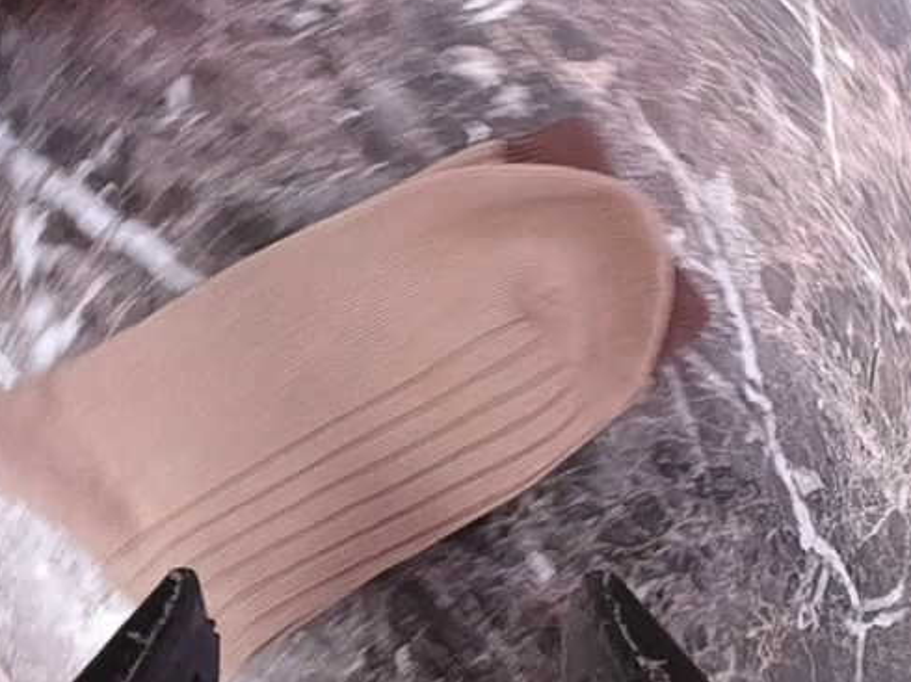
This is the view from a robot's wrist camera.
- forward distance from fingertips along the gripper's pointing direction to the tan sock located at (376, 378) (mm): 67
- side shift to align with the tan sock located at (376, 378) (mm; use signs: + is left): +4
